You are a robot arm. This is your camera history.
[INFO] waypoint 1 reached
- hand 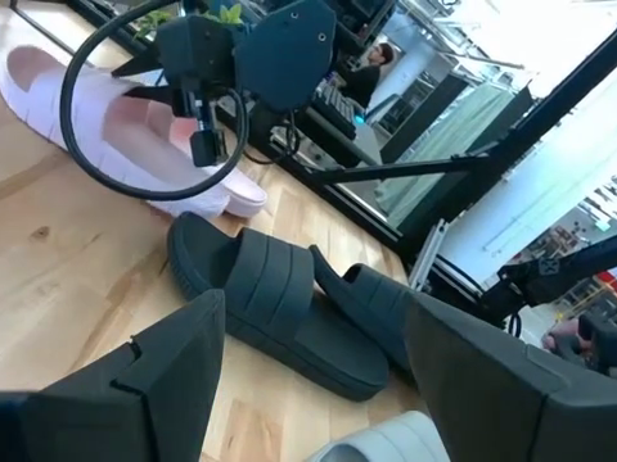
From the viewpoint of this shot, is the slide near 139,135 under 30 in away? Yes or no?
yes
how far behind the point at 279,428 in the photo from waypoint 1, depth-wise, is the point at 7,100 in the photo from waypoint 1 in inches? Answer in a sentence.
The point at 7,100 in the photo from waypoint 1 sits 2 in further back.
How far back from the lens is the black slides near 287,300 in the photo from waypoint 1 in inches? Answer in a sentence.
The camera is 13 in from the black slides near 287,300 in the photo from waypoint 1.
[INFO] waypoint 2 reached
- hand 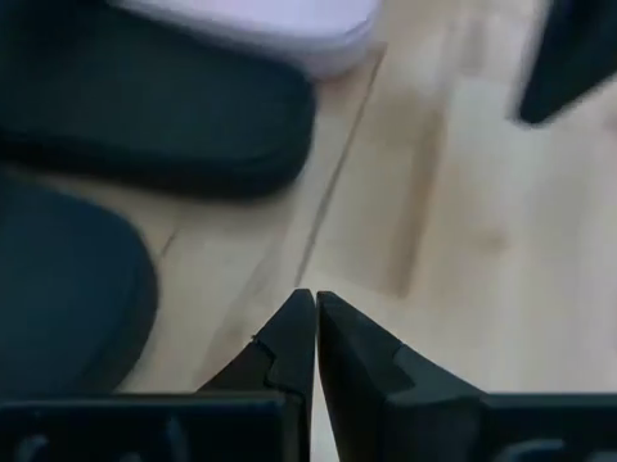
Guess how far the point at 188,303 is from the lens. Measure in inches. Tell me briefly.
Roughly 7 in from the viewpoint.
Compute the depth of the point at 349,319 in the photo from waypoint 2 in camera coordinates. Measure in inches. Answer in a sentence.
The depth is 3 in.
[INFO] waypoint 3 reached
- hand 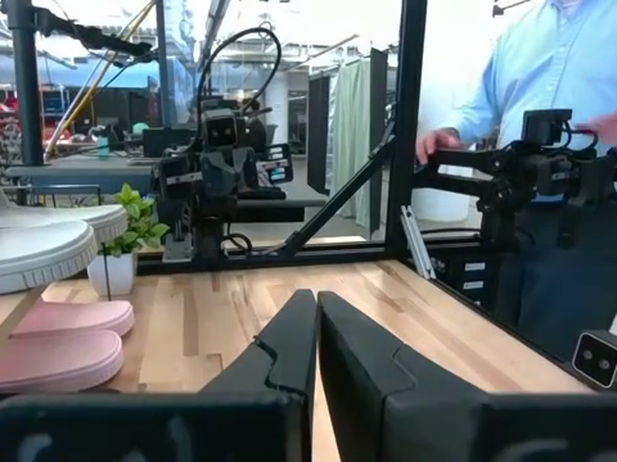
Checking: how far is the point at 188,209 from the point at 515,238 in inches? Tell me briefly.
Straight line: 26 in.
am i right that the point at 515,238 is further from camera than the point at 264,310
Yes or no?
yes
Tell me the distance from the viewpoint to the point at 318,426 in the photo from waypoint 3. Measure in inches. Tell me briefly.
Around 15 in.
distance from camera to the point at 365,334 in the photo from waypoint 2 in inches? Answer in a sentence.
The point at 365,334 in the photo from waypoint 2 sits about 3 in away.
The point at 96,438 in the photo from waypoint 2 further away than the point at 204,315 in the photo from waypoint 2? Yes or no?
no
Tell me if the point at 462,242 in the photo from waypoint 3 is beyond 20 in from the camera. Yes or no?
yes
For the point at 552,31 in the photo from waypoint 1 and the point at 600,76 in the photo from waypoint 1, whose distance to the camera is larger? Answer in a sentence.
The farther one is the point at 552,31 in the photo from waypoint 1.
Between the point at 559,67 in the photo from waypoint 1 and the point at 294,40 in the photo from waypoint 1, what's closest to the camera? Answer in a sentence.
The point at 294,40 in the photo from waypoint 1 is closest.
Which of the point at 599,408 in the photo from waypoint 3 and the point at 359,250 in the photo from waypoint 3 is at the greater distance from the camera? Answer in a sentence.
That would be the point at 359,250 in the photo from waypoint 3.
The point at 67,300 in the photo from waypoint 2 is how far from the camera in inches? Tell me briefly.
About 7 in.
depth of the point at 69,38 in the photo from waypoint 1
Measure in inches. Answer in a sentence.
It's roughly 22 in from the lens.
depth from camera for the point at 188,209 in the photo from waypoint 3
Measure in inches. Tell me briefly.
Estimated at 28 in.
